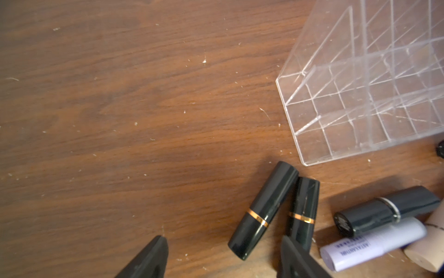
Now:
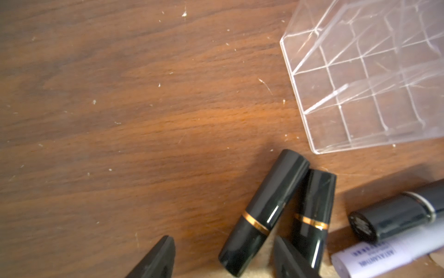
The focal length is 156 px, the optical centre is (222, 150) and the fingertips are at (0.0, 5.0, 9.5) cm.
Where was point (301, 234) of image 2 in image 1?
[293, 228]
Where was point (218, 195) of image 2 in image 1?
[227, 197]
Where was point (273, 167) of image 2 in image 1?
[270, 175]
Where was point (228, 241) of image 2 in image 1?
[235, 235]
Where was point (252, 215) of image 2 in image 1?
[254, 212]
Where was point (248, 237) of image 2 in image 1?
[251, 231]
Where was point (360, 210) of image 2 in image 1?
[341, 211]
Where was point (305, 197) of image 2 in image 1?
[295, 199]
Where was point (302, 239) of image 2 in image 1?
[294, 232]
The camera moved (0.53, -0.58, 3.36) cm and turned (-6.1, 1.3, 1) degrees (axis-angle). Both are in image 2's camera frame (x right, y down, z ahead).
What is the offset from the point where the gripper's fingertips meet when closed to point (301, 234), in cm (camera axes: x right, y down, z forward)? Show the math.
Match in image 1: (293, 228)
Lens distortion: small
With the camera's turn undone = (293, 228) rotated by (6.1, -1.3, -1) degrees = (287, 206)
Shift in y = 206 - 234 = -28 px
Pixels from centre = 206 - 150 = 56 px
Depth = (focal length · move down - pixels from centre · move ahead) / shift = (156 · (-0.58) - 56 · 3.36) / (-28) = (-90.48 - 188.16) / (-28) = -278.64 / (-28) = 10.0 cm
Right of the camera ≈ 5.1 cm
Down from the camera ≈ 5.0 cm
Offset = (right, down, depth) - fingertips = (5.1, 5.0, 10.0) - (0.0, 5.0, 9.5) = (5.1, 0.0, 0.5) cm
Would closing now pinch that exact spot? no
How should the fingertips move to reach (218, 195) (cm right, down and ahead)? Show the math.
Match in image 1: (227, 197)
Lens distortion: small
With the camera's turn undone = (227, 197) rotated by (6.1, -1.3, -1) degrees = (224, 179)
Shift in y = 179 - 195 = -16 px
Pixels from centre = 179 - 150 = 29 px
Depth = (focal length · move down - pixels from centre · move ahead) / shift = (156 · (-0.58) - 29 · 3.36) / (-16) = (-90.48 - 97.44) / (-16) = -187.92 / (-16) = 11.7 cm
Right of the camera ≈ -0.3 cm
Down from the camera ≈ 3.2 cm
Offset = (right, down, depth) - fingertips = (-0.3, 3.2, 11.7) - (0.0, 5.0, 9.5) = (-0.3, -1.8, 2.2) cm
Would closing now pinch that exact spot? no
